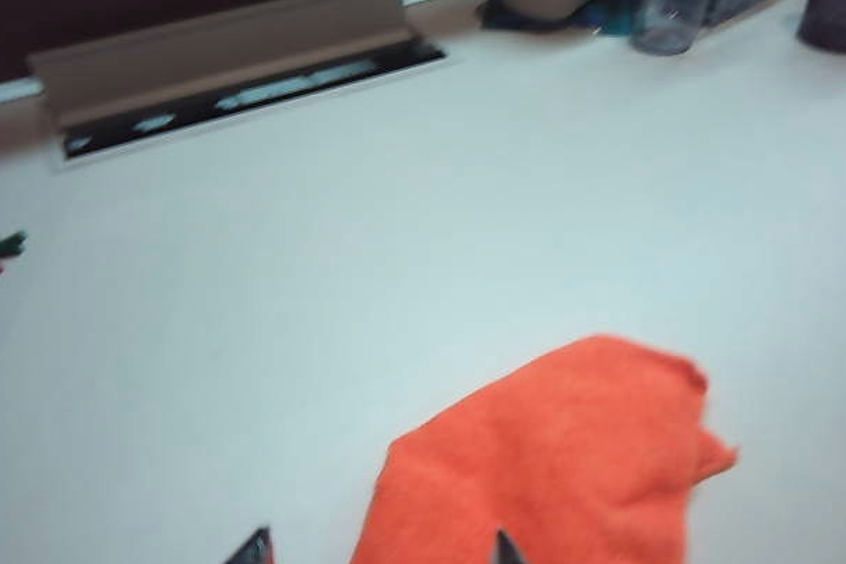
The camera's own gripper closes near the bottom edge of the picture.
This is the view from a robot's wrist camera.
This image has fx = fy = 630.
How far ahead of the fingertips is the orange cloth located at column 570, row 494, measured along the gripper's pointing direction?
About 147 millimeters, forward only.
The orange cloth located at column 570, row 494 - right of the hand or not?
Yes.
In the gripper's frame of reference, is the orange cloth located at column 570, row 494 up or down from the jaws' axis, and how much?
You'd move 138 millimeters down.
